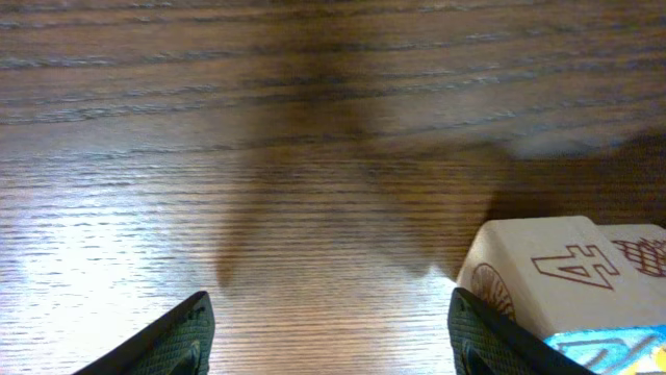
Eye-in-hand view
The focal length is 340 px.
Looking at point (263, 91) and point (151, 290), the one further back is point (151, 290).
Along the camera's viewing axis, point (631, 141) is 89 millimeters out.
Taking depth into account, point (631, 141) and point (263, 91) are 97 millimeters apart.
The estimated depth of point (409, 266) from the camera is 102 millimeters.
A string stretched from point (578, 176) to point (409, 266) would measure 53 millimeters.
As far as I can tell, point (578, 176) is 93 millimeters from the camera.
